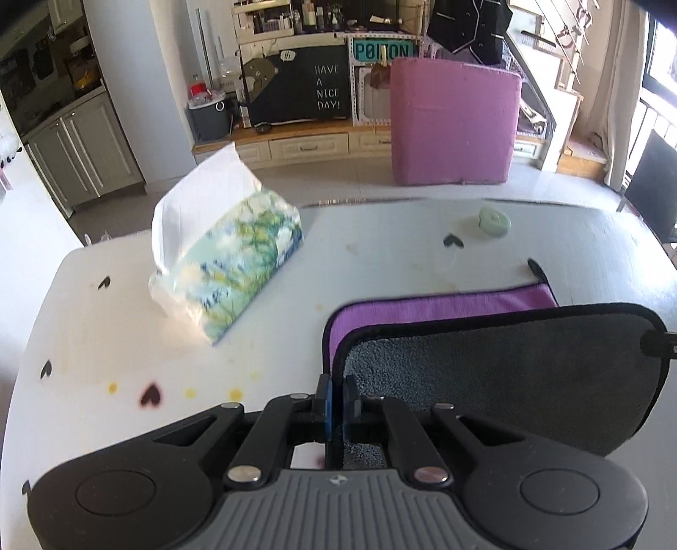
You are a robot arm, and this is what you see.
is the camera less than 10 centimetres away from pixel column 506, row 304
No
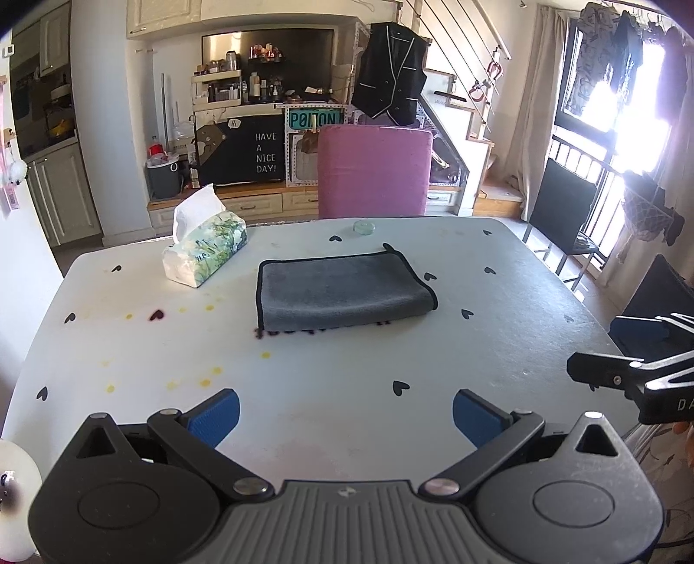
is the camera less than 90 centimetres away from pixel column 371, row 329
Yes
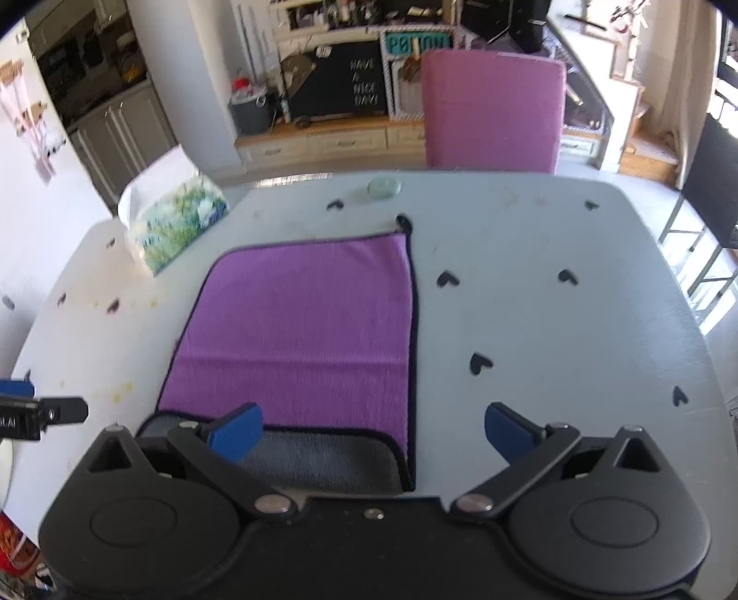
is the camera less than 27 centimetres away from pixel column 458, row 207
No
